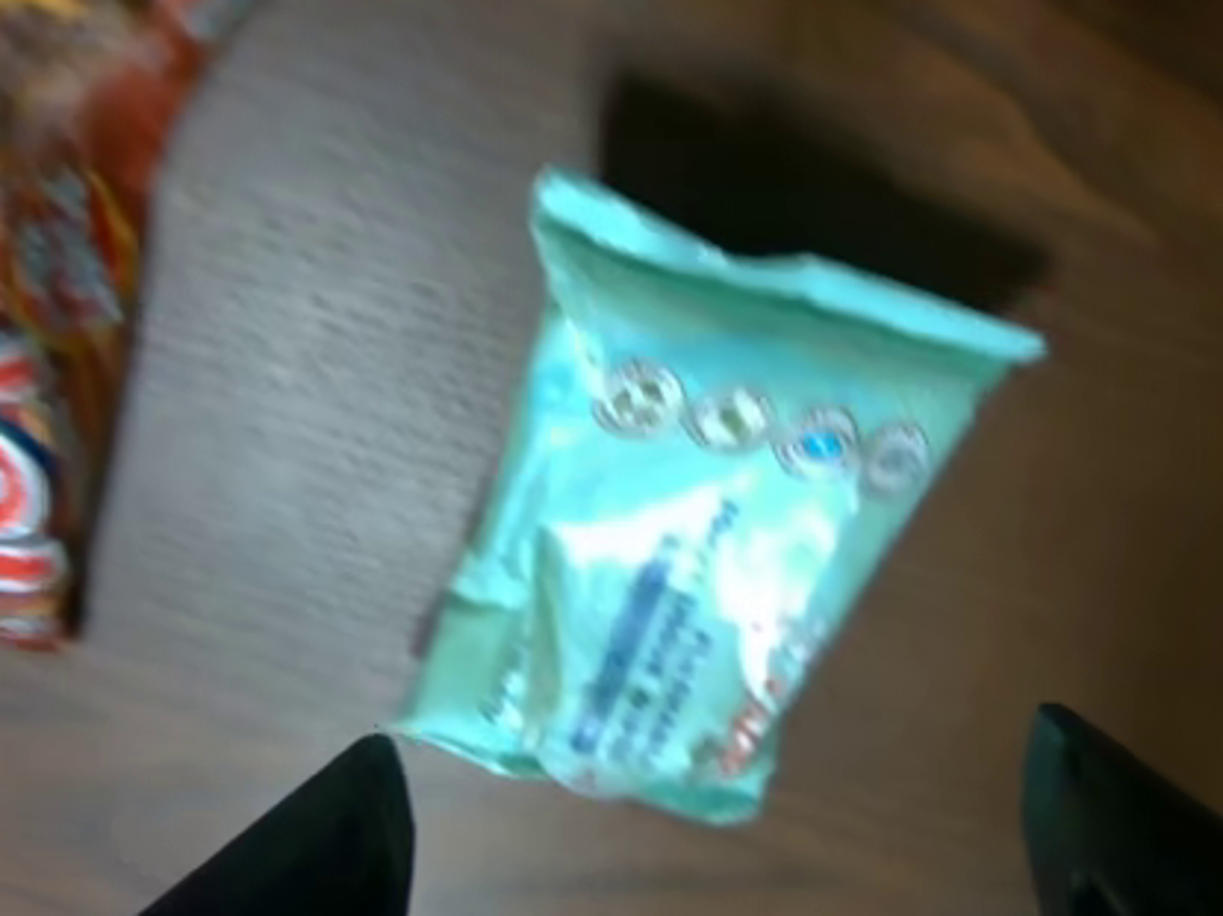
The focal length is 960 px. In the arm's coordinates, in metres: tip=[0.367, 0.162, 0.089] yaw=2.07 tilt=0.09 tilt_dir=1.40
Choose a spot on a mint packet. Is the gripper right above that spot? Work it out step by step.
Mint packet: pixel (705, 528)
Going straight down, the gripper lands at: (668, 470)
Offset right in the image ≈ 0.007 m
Offset up in the image ≈ -0.011 m
Image right, in the arm's axes = (cos(yaw), sin(yaw)) = (cos(2.07), sin(2.07)) = (-0.479, 0.878)
Image up, in the arm's axes = (-sin(yaw), cos(yaw)) = (-0.878, -0.479)
Move = offset right * image right + offset up * image up = 0.007 * (-0.479, 0.878) + (-0.011) * (-0.878, -0.479) = (0.006, 0.011) m
Goal = tip + move = (0.367, 0.162) + (0.006, 0.011) = (0.373, 0.173) m
Length of the move = sqrt(0.006^2 + 0.011^2) = 0.013 m
Lined up (within 0.02 m)? 0.013 < 0.02, so yes
